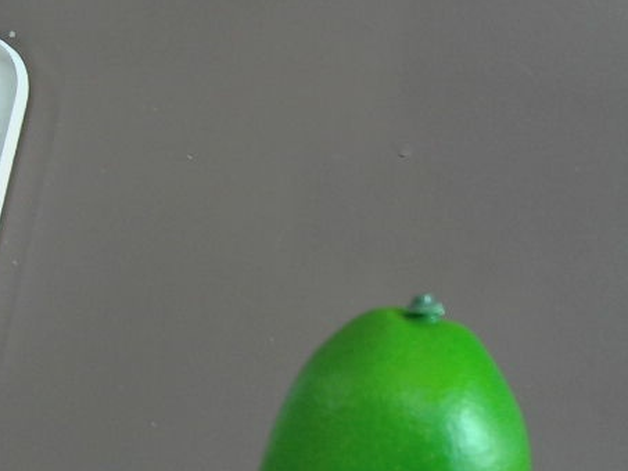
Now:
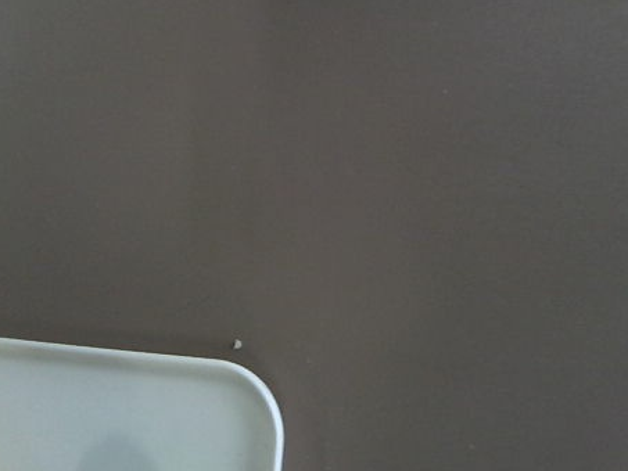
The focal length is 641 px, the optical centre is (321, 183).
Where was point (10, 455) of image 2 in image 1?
out of view
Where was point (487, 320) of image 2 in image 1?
[180, 17]
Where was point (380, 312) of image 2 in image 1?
[110, 10]
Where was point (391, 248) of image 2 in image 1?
out of view
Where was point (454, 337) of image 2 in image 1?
[156, 29]
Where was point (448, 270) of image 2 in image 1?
out of view
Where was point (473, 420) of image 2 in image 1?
[157, 89]
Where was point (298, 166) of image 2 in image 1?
out of view
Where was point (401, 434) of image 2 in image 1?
[108, 98]
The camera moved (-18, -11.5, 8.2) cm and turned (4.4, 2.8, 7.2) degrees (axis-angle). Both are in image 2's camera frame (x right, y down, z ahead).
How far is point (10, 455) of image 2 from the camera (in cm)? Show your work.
Same point in image 1: out of view, so can't triangulate
Depth by eye ≈ 33.1 cm
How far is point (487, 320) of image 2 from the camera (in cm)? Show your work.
Same point in image 1: (180, 17)
Lens distortion: small
Without the rotation = (180, 17) rotated by (-4.4, -2.8, -7.2) degrees = (133, 87)
Shift in x = 133 − 487 = -354 px
Pixels from centre = 133 − 321 = -188 px
Depth = (focal length × move right − pixels from centre × move ahead) / shift = (641 × (-18) − (-188) × 8.2) / (-354) = (-11538 − (-1541.6)) / (-354) = -9996.4 / (-354) = 28.2 cm
